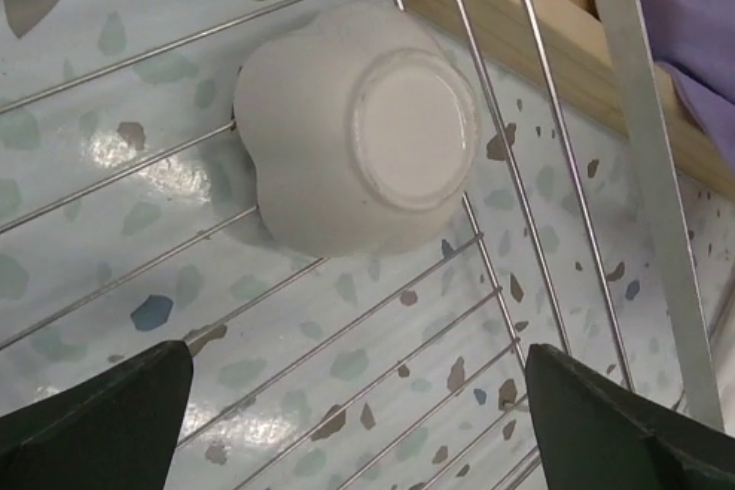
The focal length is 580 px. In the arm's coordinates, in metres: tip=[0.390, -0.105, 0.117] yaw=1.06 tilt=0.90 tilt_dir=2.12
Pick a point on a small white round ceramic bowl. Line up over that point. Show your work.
Small white round ceramic bowl: pixel (357, 119)
Where the gripper would land: (233, 303)
Error right in the picture ≈ 0.020 m
Error up in the picture ≈ 0.065 m
Picture right, in the arm's axes = (cos(yaw), sin(yaw)) = (cos(1.06), sin(1.06)) = (0.489, 0.872)
Picture up, in the arm's axes = (-sin(yaw), cos(yaw)) = (-0.872, 0.489)
Move = error right · picture right + error up · picture up = 0.020 · (0.489, 0.872) + 0.065 · (-0.872, 0.489) = (-0.047, 0.049) m
Goal = tip + move = (0.390, -0.105) + (-0.047, 0.049) = (0.343, -0.056) m
Length of the move = √((-0.047)² + 0.049²) = 0.068 m
Already lined up (within 0.02 m)? 0.068 ≥ 0.02, so no
